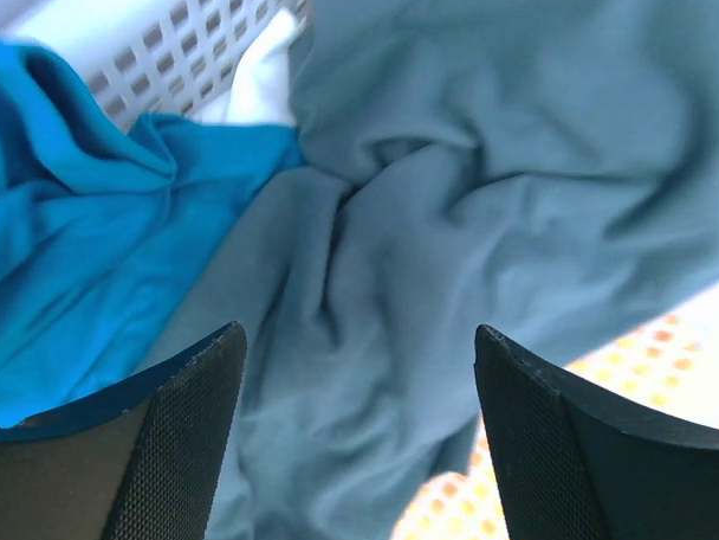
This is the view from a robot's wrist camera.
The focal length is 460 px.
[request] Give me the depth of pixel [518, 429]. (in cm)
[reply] 10.7 cm
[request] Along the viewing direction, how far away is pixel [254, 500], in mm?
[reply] 195 mm
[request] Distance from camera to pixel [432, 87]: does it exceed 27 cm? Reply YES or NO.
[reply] NO
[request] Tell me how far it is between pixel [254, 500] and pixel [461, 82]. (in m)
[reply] 0.190 m
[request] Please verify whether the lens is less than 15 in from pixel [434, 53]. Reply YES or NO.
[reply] YES
